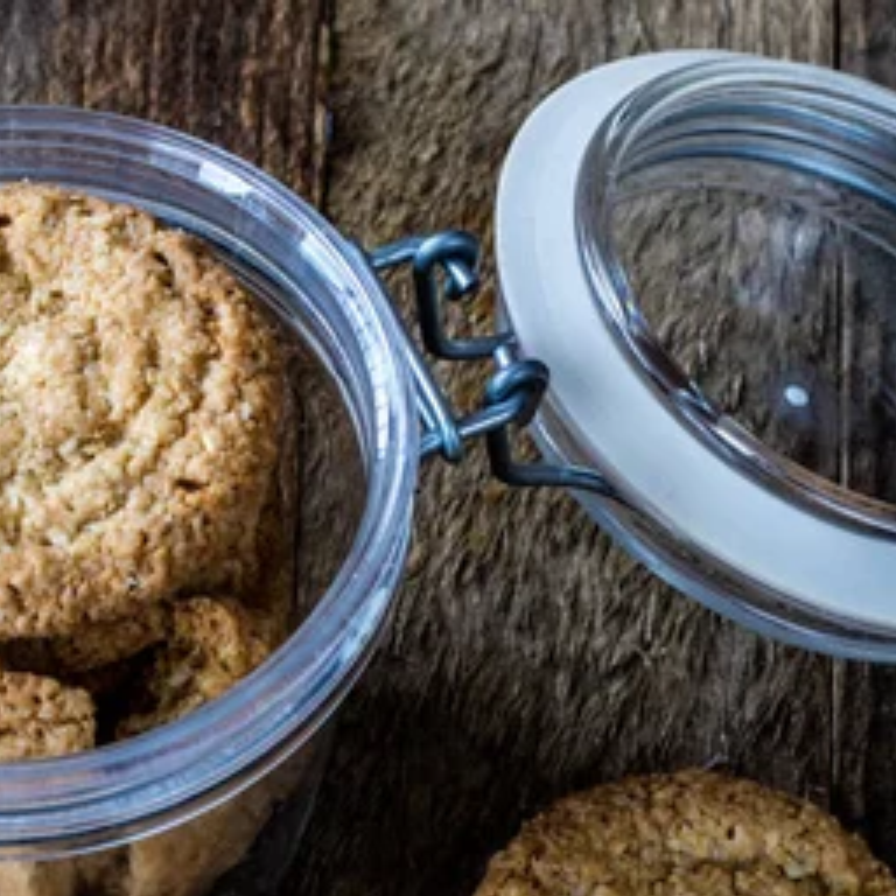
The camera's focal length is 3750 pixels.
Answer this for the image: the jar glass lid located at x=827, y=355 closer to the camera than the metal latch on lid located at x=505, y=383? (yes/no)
No
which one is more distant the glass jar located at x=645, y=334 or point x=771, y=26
Point x=771, y=26
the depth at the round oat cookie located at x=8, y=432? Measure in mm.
468 mm
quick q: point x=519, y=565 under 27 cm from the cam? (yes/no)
No
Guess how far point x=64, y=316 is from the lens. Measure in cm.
47.9 cm
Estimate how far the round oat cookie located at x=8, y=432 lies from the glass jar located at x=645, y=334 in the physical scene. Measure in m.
0.084 m
